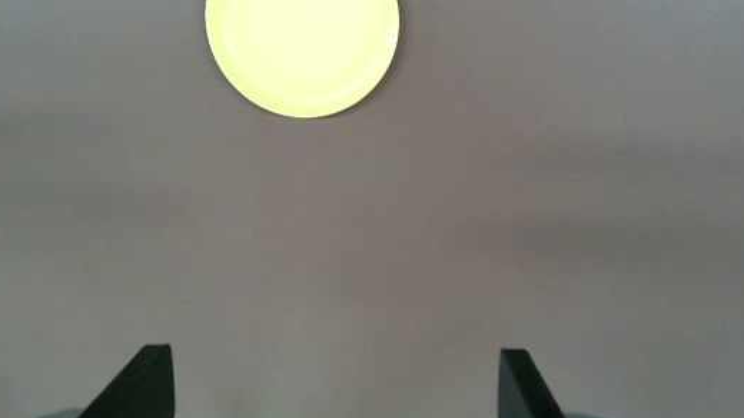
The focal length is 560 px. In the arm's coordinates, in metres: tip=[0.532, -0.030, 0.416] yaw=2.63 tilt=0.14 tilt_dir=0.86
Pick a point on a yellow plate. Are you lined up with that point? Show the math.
Yellow plate: at (304, 15)
Going straight down, the gripper lands at: (374, 118)
Offset right in the image ≈ -0.068 m
Offset up in the image ≈ 0.103 m
Image right, in the arm's axes = (cos(yaw), sin(yaw)) = (cos(2.63), sin(2.63)) = (-0.872, 0.490)
Image up, in the arm's axes = (-sin(yaw), cos(yaw)) = (-0.490, -0.872)
Move = offset right * image right + offset up * image up = -0.068 * (-0.872, 0.490) + 0.103 * (-0.490, -0.872) = (0.009, -0.123) m
New position = tip + move = (0.532, -0.030) + (0.009, -0.123) = (0.541, -0.153) m
Distance to move = sqrt(0.009^2 + (-0.123)^2) = 0.123 m
Lined up (within 0.02 m)? 0.123 >= 0.02, so no
